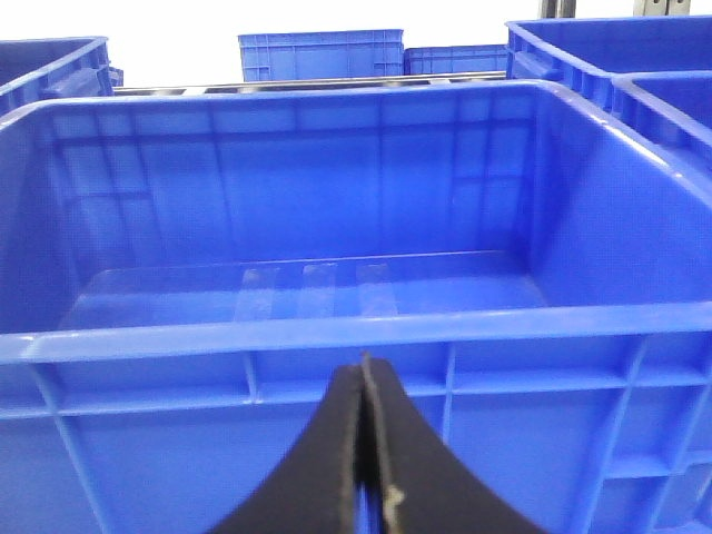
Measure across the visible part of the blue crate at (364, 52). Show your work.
Actual size ≈ 33.2 cm
Edge pixels: (242, 58), (402, 52)
Size in pixels = √((402 − 242)² + (58 − 52)²) = 160 px
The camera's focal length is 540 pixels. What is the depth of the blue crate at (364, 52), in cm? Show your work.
Depth = focal length × actual size / size in pixels = 540 × 33.2 / 160 = 112.0 cm
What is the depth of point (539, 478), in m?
0.211
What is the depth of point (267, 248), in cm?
48.2
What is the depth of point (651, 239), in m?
0.285
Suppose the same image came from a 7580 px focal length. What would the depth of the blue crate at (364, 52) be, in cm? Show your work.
Depth = focal length × actual size / size in pixels = 7580 × 33.2 / 160 = 1572.9 cm
